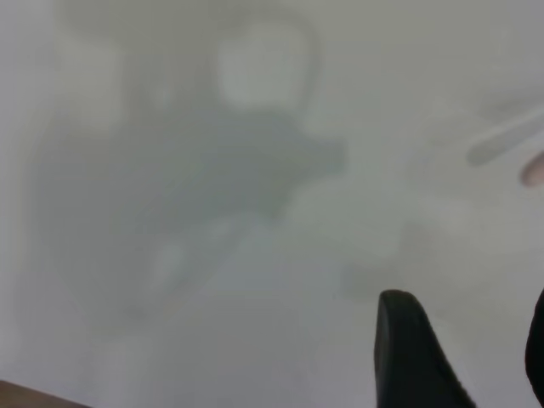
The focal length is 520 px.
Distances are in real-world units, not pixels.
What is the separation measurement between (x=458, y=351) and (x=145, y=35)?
28.4 cm

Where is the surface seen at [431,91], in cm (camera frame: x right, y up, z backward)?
(9.2, 7.1, -31.4)

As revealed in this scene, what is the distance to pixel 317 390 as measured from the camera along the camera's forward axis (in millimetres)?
348

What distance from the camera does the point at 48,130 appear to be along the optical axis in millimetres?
281

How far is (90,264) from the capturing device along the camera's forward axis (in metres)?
0.30

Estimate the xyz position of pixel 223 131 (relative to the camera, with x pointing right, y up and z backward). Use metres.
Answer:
(-0.031, 0.045, -0.297)

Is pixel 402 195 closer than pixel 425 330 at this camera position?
No

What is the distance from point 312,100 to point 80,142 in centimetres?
13.1

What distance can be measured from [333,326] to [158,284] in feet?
0.38

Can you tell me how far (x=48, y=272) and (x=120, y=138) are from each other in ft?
0.28

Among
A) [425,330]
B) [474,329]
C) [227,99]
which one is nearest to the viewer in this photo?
[425,330]

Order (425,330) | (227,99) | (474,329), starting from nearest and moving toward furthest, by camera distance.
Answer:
(425,330)
(227,99)
(474,329)

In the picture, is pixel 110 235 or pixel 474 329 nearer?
pixel 110 235

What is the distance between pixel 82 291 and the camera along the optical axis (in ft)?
0.99

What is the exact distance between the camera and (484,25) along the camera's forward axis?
1.020 feet

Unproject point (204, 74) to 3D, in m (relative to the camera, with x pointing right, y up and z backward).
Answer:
(-0.041, 0.075, -0.289)

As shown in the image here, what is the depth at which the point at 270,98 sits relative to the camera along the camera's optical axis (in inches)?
11.71

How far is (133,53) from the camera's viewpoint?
0.919ft

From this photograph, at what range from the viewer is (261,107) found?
0.977 ft

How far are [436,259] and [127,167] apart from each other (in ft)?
0.66

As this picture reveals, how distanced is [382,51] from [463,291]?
166mm

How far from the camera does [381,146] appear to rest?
316 millimetres
